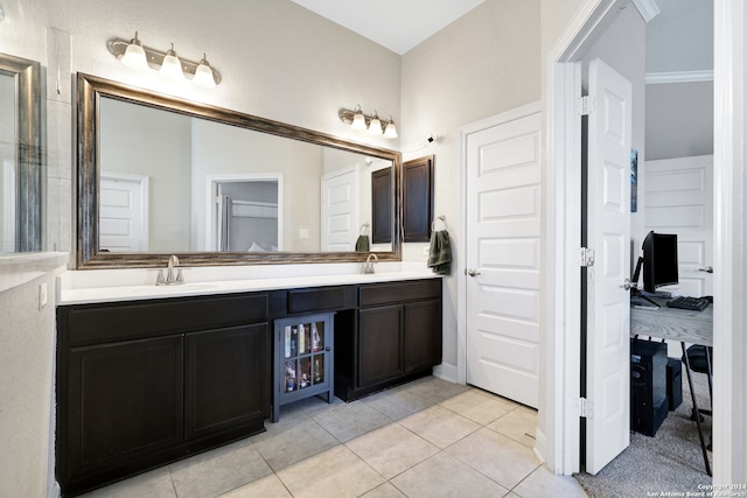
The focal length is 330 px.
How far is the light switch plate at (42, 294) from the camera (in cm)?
119.2
